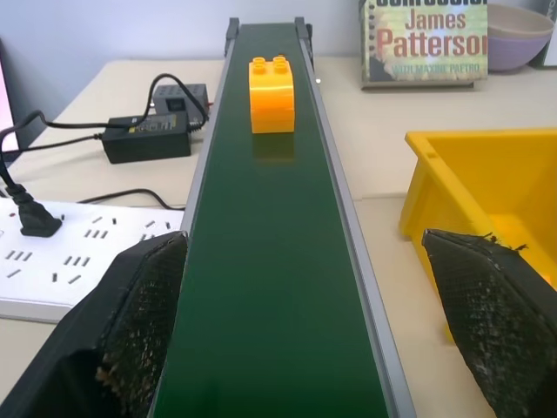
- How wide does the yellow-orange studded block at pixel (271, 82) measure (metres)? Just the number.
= 0.032
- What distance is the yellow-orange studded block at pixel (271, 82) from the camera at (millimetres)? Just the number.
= 250
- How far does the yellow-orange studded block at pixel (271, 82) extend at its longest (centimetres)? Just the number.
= 5.7
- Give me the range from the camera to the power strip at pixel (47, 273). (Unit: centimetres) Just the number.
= 22.4
